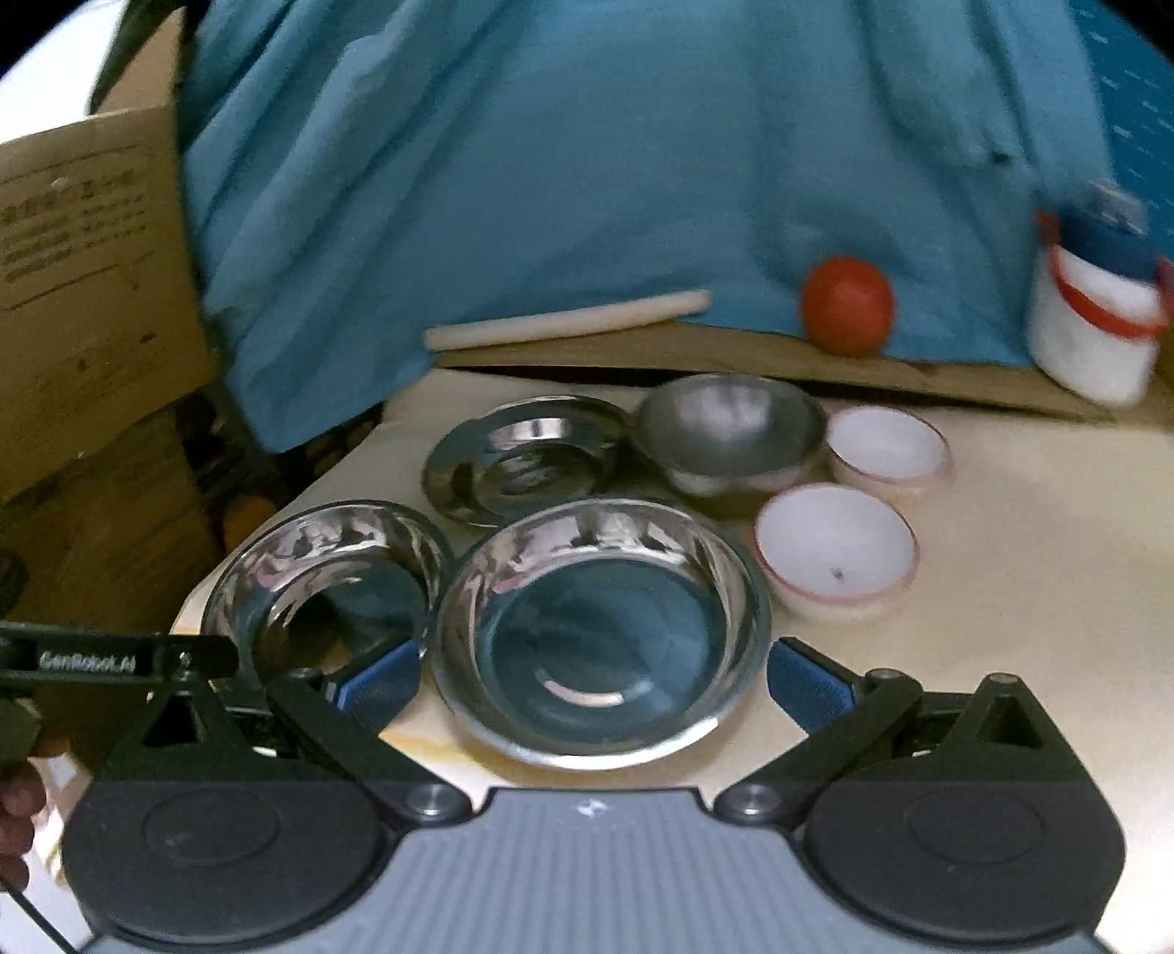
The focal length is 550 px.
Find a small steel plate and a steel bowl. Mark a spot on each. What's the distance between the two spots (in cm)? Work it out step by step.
Small steel plate: pixel (529, 463), depth: about 41.5 cm
Steel bowl: pixel (734, 430), depth: about 35.9 cm
Difference across the image: about 14.5 cm
Depth difference = 41.5 - 35.9 = 5.6 cm
Straight-line distance = sqrt(difference across the image^2 + depth difference^2) = sqrt(14.5^2 + 5.6^2) = 15.5 cm
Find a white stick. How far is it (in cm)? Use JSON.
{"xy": [566, 320], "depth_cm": 41.7}
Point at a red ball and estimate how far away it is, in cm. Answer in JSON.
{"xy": [848, 294], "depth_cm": 32.5}
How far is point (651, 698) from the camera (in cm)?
23.9
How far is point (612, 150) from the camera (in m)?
0.365
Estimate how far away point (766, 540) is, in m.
0.278
